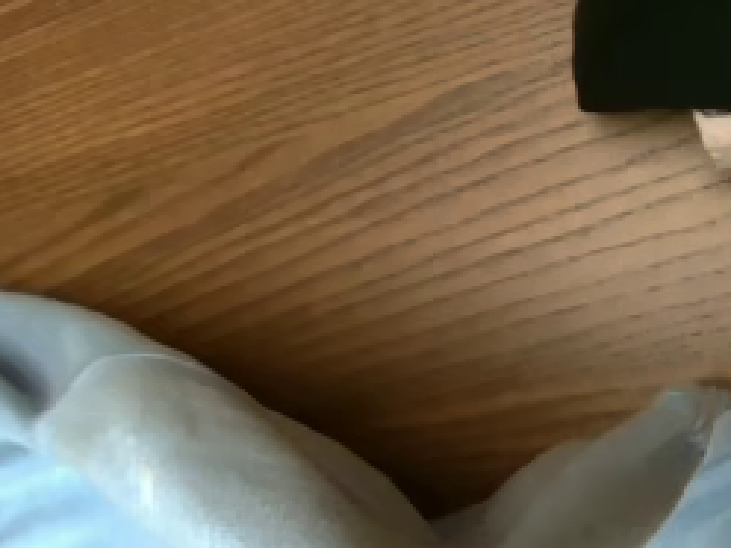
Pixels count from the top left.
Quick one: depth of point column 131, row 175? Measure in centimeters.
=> Depth: 43.1 centimeters.
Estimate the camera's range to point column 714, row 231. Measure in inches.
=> Around 13.3 inches.
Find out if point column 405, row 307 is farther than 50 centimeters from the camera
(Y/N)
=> N.
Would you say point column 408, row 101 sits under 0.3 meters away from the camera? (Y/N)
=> N.
